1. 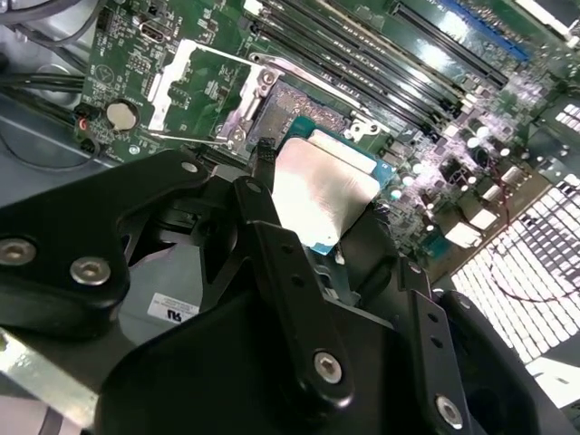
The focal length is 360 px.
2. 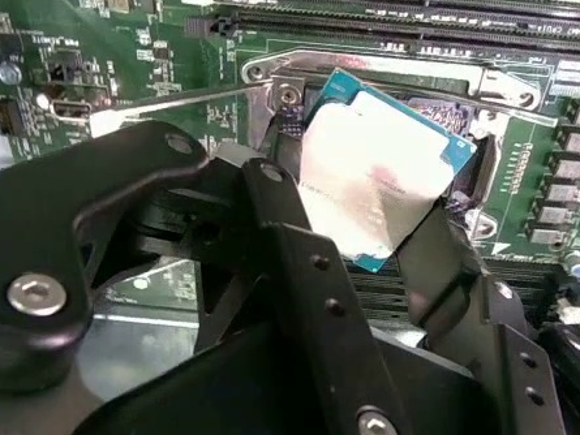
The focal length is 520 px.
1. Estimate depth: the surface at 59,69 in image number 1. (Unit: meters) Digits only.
0.254
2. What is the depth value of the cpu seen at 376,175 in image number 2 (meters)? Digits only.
0.144
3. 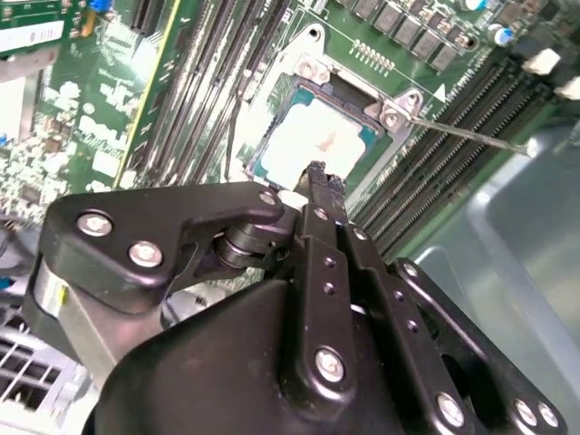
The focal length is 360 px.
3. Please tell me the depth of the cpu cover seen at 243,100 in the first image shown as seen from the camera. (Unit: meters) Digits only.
0.242
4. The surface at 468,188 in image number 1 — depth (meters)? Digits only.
0.285
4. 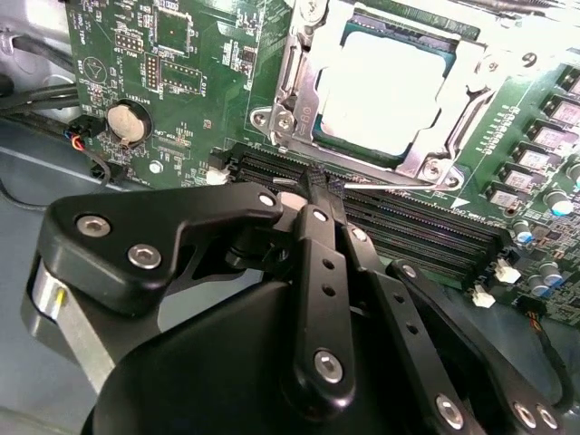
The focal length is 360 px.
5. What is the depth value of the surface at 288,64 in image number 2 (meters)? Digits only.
0.175
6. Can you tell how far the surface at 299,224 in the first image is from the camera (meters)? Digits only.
0.156
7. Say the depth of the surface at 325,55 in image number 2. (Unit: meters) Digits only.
0.171
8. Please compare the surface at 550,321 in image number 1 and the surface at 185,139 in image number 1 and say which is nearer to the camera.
surface at 550,321 in image number 1
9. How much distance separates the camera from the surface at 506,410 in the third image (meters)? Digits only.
0.078
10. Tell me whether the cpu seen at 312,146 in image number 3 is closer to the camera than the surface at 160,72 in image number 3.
No.
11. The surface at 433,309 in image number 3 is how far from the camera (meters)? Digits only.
0.105
